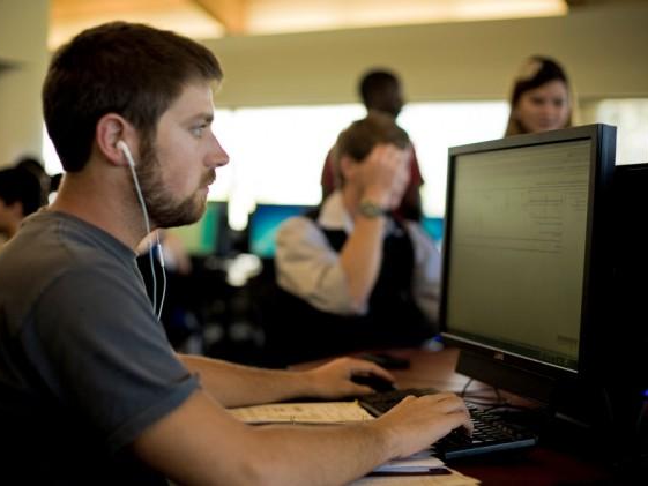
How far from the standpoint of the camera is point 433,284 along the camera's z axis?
2.24 m

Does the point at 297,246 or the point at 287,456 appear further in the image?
the point at 297,246

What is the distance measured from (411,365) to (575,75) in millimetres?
4916

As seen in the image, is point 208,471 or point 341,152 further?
point 341,152

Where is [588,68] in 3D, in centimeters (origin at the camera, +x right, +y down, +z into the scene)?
(211, -139, 598)

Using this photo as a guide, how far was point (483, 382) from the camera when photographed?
4.58 ft

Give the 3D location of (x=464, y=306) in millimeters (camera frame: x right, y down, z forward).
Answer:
(276, 124, 1466)

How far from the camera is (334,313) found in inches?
82.4

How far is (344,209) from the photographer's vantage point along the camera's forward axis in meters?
2.35

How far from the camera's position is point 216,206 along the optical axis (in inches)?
233

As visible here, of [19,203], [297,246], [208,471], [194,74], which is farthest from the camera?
[19,203]

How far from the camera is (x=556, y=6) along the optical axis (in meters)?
6.41

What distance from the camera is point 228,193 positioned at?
791 cm

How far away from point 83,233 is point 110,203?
0.07 m

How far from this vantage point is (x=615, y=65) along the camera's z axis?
19.4ft

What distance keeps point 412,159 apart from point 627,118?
397 centimetres

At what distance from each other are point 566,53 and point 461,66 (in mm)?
863

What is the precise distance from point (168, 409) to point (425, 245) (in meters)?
1.63

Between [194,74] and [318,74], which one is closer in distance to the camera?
[194,74]

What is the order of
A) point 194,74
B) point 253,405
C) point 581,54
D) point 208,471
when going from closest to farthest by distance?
point 208,471, point 194,74, point 253,405, point 581,54

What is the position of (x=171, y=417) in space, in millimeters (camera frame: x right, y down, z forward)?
(-158, 180, 772)

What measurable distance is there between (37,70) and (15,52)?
229mm

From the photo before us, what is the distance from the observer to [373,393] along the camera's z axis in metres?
1.37
